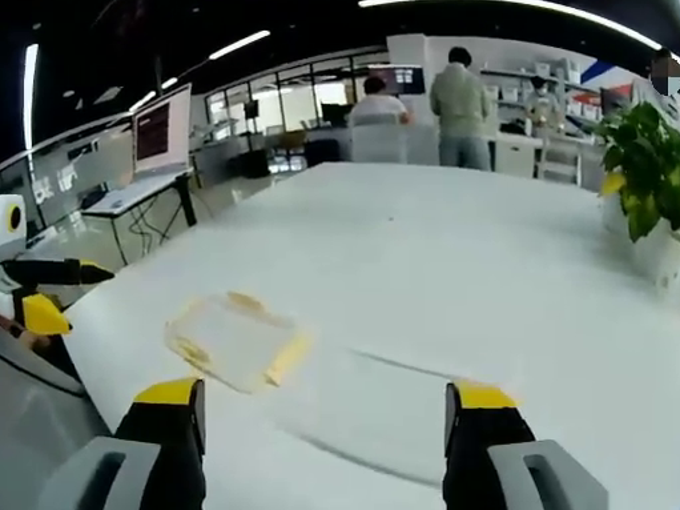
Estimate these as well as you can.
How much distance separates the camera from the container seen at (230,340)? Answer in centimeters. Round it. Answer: 31 centimeters
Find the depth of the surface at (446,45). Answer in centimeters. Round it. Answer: 373 centimeters
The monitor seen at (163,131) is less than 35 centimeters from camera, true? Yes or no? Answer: No
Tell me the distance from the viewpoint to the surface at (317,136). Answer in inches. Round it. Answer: 163 inches
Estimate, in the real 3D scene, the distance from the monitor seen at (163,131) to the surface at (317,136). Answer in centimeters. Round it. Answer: 378 centimeters
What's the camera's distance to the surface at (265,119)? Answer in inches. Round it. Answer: 189 inches
